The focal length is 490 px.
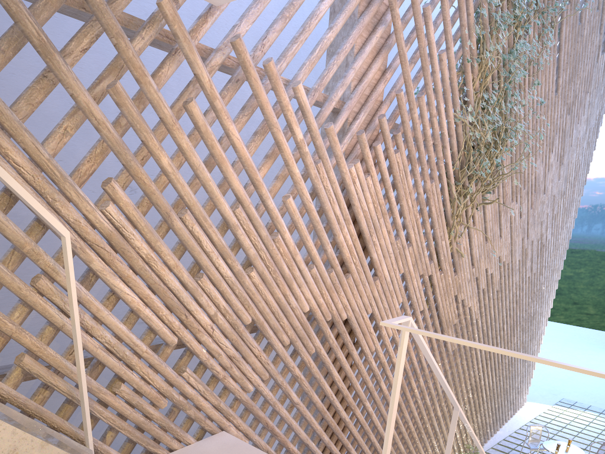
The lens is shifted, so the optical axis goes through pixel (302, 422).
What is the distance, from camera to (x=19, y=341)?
1.05m

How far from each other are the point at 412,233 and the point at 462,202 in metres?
0.50

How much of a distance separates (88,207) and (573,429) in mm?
5882

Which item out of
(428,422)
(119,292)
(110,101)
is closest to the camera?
(119,292)

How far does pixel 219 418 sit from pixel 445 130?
6.01 feet

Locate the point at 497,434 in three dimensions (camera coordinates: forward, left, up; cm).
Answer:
(538, -216, -14)

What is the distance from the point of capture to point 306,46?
3342 millimetres

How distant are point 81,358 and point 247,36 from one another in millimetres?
2917

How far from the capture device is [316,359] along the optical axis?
6.99ft

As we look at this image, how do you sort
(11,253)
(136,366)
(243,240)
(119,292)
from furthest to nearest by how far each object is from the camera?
(243,240) > (136,366) > (119,292) > (11,253)

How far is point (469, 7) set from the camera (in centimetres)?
219

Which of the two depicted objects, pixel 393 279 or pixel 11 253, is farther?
pixel 393 279

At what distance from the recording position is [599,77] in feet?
14.7

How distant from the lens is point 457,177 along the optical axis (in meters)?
2.62

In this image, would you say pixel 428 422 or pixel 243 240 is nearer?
pixel 243 240

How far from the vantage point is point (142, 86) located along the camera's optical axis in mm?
1106

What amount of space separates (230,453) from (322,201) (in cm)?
97

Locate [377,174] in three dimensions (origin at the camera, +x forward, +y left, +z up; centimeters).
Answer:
(207, -32, 106)

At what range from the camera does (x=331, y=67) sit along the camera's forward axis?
5.46 feet

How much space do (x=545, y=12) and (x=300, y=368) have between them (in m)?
2.75

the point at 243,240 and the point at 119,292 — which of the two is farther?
the point at 243,240

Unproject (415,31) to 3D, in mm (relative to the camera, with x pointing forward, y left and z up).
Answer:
(2003, -466, 1612)

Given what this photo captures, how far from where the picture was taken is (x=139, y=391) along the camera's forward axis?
134 cm
